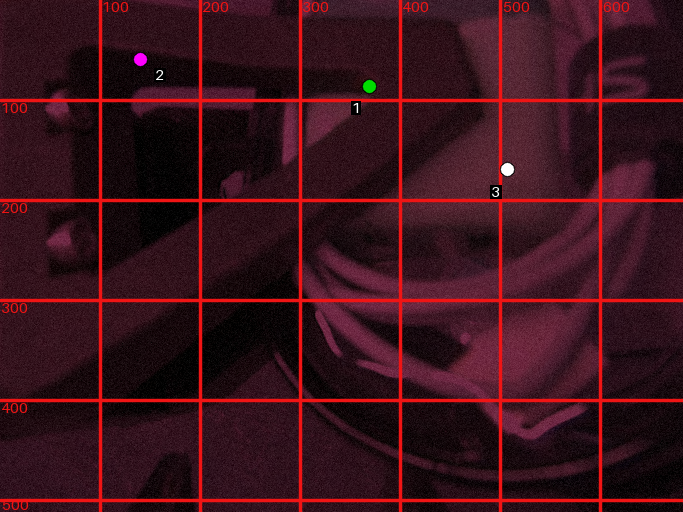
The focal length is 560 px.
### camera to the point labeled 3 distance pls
7.8 centimetres

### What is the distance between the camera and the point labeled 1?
7.8 centimetres

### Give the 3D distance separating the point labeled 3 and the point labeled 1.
2.2 centimetres

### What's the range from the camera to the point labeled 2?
7.6 centimetres

